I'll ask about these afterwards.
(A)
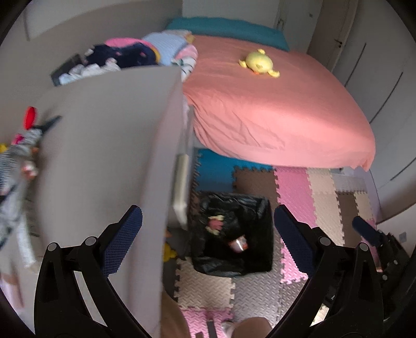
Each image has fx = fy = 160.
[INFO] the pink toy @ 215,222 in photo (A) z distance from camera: 0.776 metres
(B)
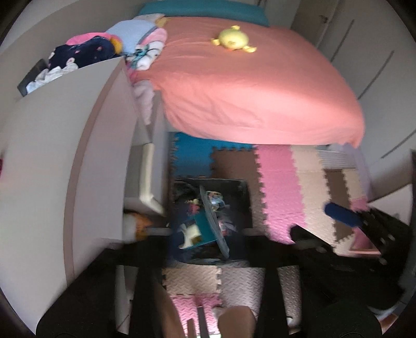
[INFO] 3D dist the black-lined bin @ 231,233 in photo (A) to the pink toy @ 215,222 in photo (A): 0.100 metres
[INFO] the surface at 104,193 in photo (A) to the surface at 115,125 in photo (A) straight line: 0.100 metres
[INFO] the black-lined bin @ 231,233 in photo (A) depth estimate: 0.760 metres
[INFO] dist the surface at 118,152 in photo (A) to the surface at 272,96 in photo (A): 0.802 metres
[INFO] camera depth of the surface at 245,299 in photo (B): 0.636 metres
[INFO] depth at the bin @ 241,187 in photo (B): 0.703 metres
